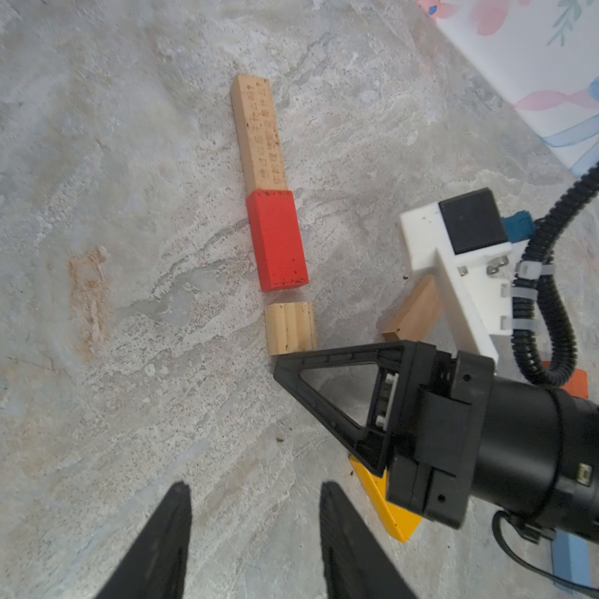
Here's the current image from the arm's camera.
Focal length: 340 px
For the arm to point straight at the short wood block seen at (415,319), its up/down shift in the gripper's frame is 4 centimetres down.
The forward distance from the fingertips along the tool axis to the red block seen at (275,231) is 14 centimetres.
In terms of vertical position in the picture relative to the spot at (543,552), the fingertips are further up.
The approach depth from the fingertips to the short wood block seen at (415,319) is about 16 centimetres.
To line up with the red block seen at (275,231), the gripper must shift right.
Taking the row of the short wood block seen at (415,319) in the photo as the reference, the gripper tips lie below it.
